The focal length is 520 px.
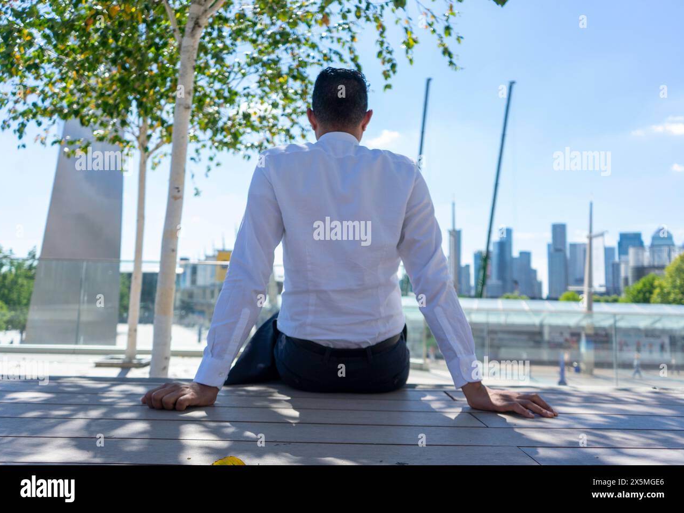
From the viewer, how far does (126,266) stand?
34.6 ft

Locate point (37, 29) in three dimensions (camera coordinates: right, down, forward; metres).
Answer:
(-3.17, -2.36, 5.44)

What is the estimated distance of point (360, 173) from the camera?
1.99 metres

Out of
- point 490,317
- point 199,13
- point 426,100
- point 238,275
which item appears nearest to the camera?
point 238,275

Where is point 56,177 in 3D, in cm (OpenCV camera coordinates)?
(-842, -234, 1543)

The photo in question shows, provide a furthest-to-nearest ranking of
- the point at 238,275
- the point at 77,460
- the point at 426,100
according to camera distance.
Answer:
the point at 426,100 → the point at 238,275 → the point at 77,460

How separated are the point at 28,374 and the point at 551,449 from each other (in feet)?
24.0

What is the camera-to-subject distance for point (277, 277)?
10712mm

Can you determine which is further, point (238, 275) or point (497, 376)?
point (497, 376)

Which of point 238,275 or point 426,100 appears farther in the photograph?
point 426,100

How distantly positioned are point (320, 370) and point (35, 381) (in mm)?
1276

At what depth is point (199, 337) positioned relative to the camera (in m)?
10.9

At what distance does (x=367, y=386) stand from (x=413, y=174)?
88 centimetres

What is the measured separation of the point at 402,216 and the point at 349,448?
0.98m

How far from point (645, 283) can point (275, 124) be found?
6509 cm

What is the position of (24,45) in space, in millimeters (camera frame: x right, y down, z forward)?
(-3242, -2153, 5346)

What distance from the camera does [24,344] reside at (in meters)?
10.3

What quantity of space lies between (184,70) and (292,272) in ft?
13.1

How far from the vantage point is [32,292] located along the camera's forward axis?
34.1 ft

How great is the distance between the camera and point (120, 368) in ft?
31.6

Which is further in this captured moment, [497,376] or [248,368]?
[497,376]

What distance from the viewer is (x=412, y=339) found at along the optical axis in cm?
1500

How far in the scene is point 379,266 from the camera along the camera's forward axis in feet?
6.62
